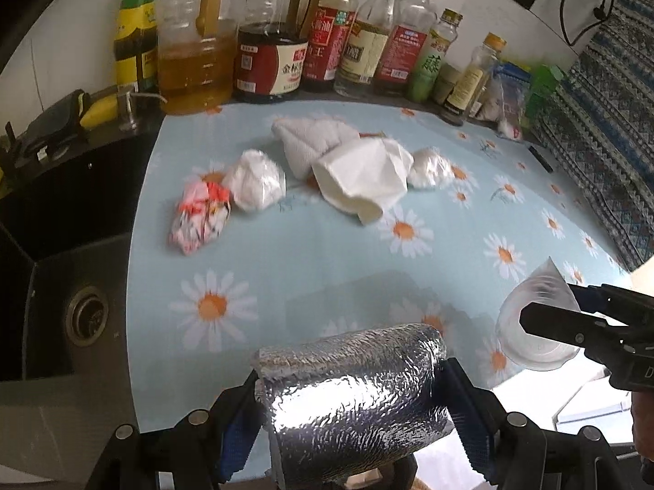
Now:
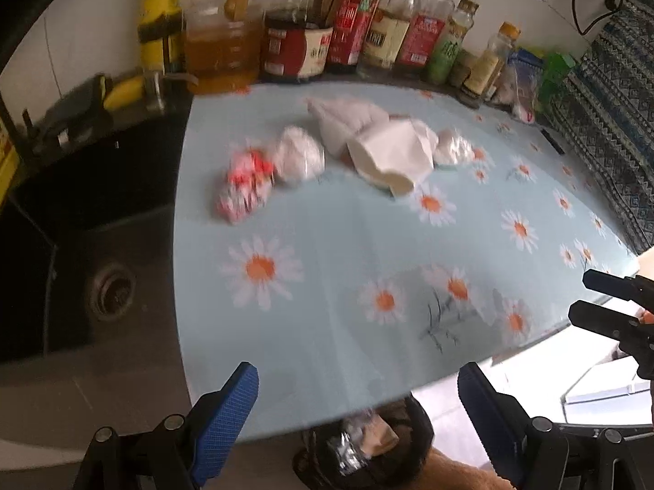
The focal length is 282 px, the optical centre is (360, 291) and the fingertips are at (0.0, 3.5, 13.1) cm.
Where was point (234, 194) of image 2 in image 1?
[186, 225]
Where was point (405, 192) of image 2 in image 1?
[375, 219]
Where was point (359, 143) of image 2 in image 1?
[324, 166]
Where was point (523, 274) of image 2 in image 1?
[507, 305]
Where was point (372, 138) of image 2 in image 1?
[337, 160]
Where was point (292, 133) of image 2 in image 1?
[250, 157]
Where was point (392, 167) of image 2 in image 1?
[360, 190]
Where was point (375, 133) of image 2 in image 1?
[341, 155]
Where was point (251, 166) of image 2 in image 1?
[205, 194]
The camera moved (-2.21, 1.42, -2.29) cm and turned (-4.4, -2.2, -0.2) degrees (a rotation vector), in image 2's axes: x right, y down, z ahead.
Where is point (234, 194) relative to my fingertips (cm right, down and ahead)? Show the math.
In image 1: (186, 225)
Lens distortion: too large to triangulate
Depth by eye ≈ 19.9 cm
Right of the camera ≈ -10.0 cm
Down from the camera ≈ -7.7 cm
From the fingertips = (right, down, depth) - fingertips = (-10.0, -7.7, 19.9) - (0.0, 3.5, 13.1) = (-10.0, -11.2, 6.8) cm
Between the fingers? no
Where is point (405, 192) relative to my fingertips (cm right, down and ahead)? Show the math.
In image 1: (375, 219)
Lens distortion: too large to triangulate
Depth by eye ≈ 26.0 cm
Right of the camera ≈ 4.4 cm
Down from the camera ≈ -9.6 cm
From the fingertips = (right, down, depth) - fingertips = (4.4, -9.6, 26.0) - (0.0, 3.5, 13.1) = (4.4, -13.1, 12.9) cm
Between the fingers? no
